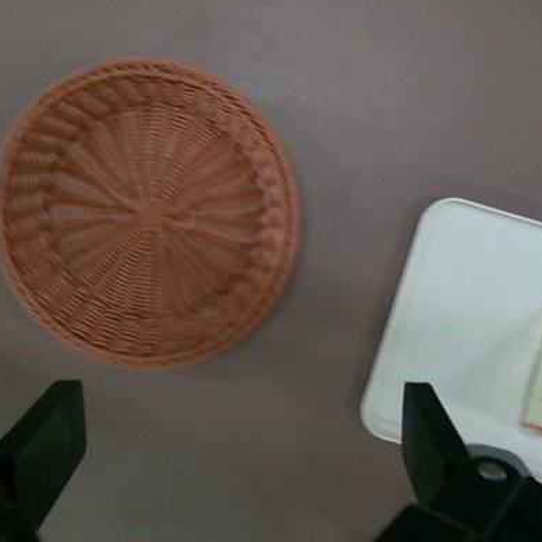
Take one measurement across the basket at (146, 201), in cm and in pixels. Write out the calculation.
Actual span ≈ 28.6 cm
Opposite edges: (146, 60), (146, 367)
Span in the image = 367 - 60 = 307 px
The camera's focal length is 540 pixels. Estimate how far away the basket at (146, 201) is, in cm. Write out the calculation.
Depth = focal length × actual span / span in the image = 540 × 28.6 / 307 = 50.3 cm
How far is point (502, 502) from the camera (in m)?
0.094
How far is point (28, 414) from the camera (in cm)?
12.6
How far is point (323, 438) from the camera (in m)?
0.579
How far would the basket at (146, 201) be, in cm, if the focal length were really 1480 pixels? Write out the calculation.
Depth = focal length × actual span / span in the image = 1480 × 28.6 / 307 = 137.9 cm
